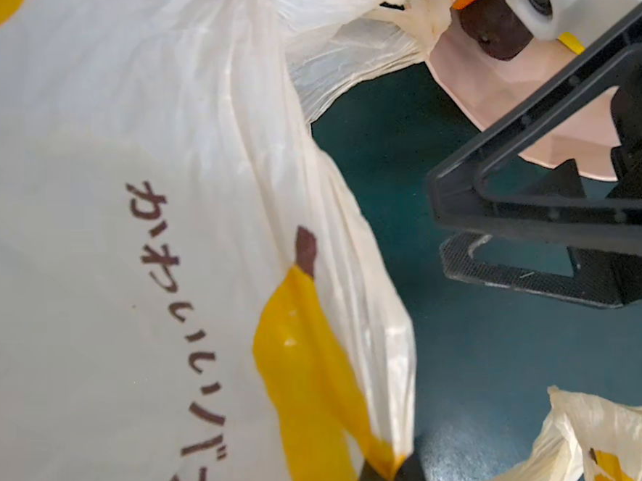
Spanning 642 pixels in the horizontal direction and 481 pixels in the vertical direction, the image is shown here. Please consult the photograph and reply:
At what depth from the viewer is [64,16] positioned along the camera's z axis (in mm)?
119

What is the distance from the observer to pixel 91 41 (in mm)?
116

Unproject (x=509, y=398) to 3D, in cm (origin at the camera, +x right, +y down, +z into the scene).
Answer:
(12.8, 9.9, 31.8)

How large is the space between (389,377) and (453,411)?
240mm

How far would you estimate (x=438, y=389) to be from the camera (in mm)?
306

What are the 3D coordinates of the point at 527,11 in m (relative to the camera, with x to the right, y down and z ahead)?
(0.090, -0.094, 0.197)

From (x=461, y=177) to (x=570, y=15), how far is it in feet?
0.306

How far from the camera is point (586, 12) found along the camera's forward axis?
0.172 meters

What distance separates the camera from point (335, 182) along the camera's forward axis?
0.367 feet

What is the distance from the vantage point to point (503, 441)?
0.312m

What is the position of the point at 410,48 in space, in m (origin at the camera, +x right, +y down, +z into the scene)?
(0.038, -0.075, 0.197)

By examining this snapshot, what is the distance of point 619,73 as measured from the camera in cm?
13.1

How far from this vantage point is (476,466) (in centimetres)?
30.7

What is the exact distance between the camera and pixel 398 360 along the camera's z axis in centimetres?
9.3
